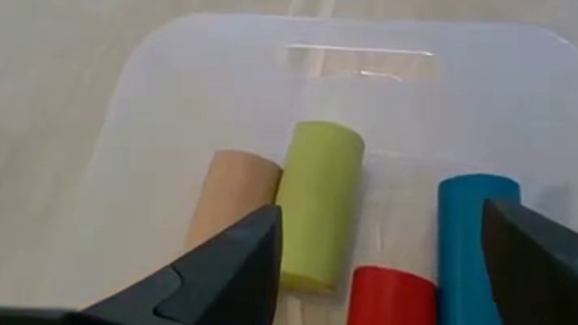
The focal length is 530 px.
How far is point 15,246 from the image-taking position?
241 mm

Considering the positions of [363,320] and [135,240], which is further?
[135,240]

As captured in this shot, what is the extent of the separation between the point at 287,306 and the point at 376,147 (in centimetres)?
7.6

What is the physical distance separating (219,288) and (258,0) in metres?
0.23

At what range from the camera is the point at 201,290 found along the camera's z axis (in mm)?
67

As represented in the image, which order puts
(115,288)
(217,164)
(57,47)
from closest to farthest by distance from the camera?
1. (217,164)
2. (115,288)
3. (57,47)

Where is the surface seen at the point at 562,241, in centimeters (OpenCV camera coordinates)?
(4.3, 1.2, 8.1)

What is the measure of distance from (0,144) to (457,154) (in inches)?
8.63

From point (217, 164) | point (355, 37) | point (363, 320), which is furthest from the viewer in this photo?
point (355, 37)

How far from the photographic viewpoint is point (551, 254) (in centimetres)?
7.6

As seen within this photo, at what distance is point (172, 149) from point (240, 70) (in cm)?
5.1

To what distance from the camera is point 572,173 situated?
0.21 meters

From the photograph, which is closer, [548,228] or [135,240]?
[548,228]

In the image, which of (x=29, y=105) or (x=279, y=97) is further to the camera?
(x=29, y=105)

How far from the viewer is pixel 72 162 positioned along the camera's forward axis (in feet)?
0.83

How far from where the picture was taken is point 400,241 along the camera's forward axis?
20.9 cm

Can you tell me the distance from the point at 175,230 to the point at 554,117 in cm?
16.9

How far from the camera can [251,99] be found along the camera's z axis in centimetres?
24.9

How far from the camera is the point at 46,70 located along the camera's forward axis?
280 mm

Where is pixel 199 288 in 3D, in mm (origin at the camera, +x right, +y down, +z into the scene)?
(-11, 16, 67)

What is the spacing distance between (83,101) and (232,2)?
0.300 feet

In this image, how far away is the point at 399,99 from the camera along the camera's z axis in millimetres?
234

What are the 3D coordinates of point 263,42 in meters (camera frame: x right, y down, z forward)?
(-0.013, -0.060, 0.261)
